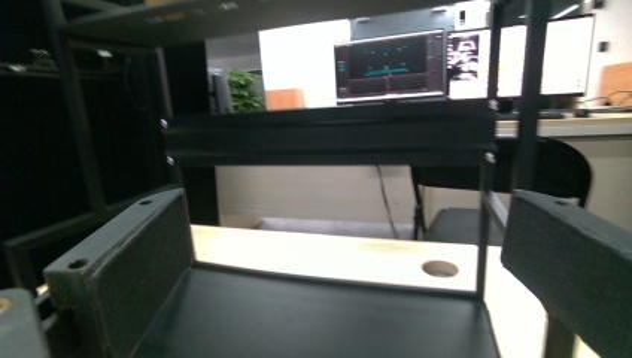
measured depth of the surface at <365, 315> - 35.3 centimeters
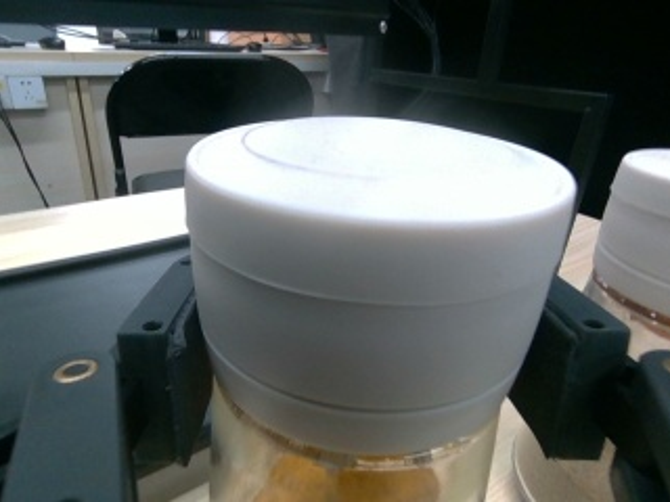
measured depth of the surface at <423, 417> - 6.4 centimeters
